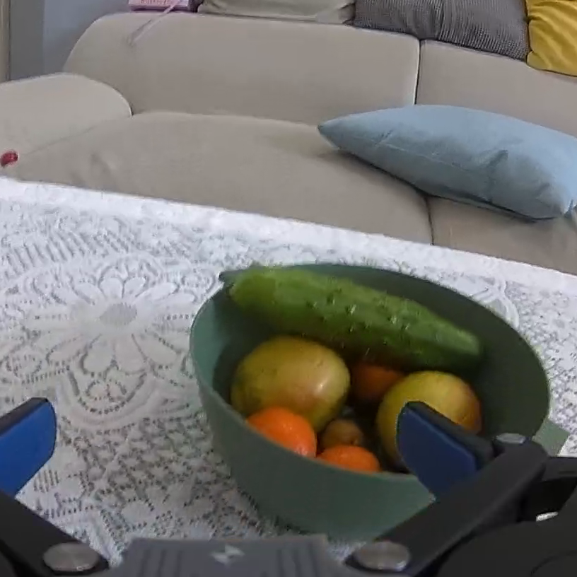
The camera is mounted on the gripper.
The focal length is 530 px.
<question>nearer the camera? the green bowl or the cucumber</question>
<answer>green bowl</answer>
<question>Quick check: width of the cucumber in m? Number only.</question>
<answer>0.040</answer>
